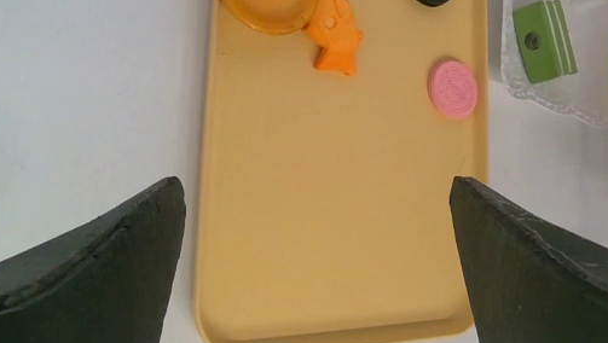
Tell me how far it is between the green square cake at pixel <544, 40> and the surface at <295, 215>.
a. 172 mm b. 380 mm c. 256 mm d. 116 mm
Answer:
c
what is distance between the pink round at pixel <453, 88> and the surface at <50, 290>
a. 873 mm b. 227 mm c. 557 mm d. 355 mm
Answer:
d
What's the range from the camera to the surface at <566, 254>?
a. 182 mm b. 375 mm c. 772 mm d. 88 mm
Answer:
d
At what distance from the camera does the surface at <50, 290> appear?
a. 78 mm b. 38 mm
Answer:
a
